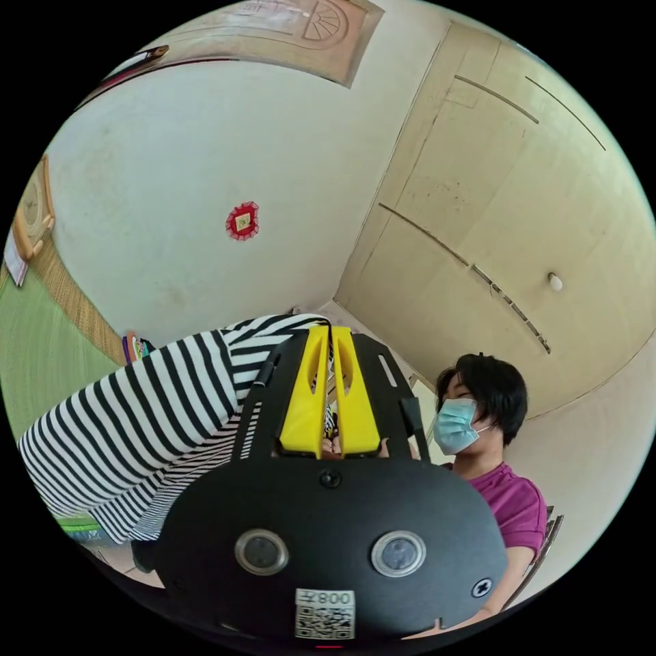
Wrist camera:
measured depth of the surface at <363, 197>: 2214 mm.
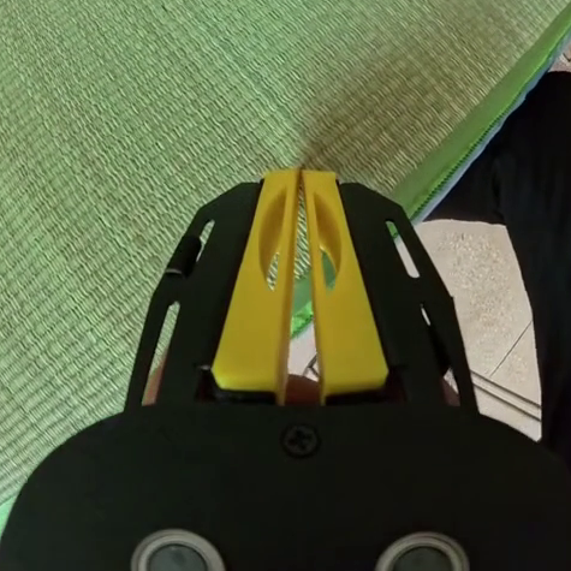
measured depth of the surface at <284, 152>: 195 mm.
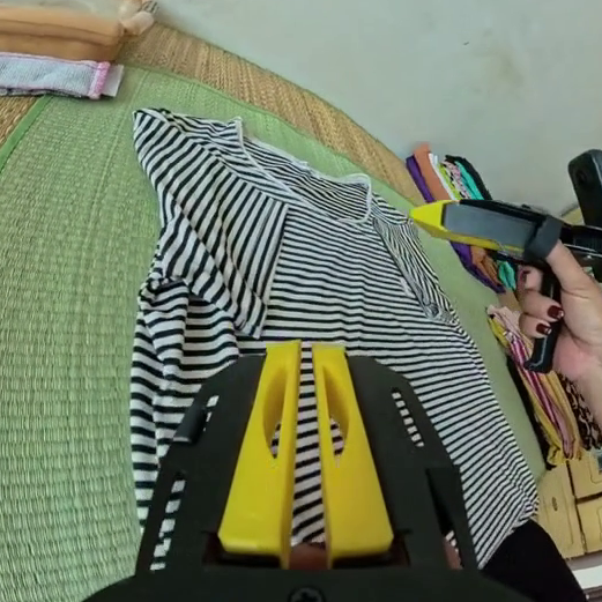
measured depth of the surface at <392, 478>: 68 mm.
